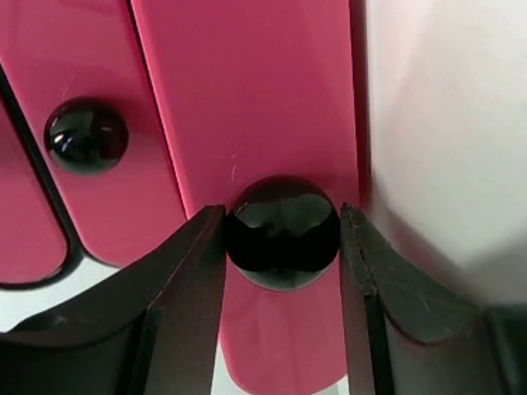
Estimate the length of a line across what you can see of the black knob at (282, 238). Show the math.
Physical size ≈ 2.9 cm
Opposite edges: (282, 177), (282, 290)
Apparent size = 290 - 177 = 113 px
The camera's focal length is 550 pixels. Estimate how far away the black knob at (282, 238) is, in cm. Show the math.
Depth = focal length · physical size / apparent size = 550 · 2.9 / 113 = 14.1 cm
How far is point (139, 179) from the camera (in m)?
0.242
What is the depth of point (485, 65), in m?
0.074
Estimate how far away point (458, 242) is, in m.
0.098
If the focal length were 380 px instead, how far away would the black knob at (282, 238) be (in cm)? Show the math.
Depth = focal length · physical size / apparent size = 380 · 2.9 / 113 = 9.8 cm
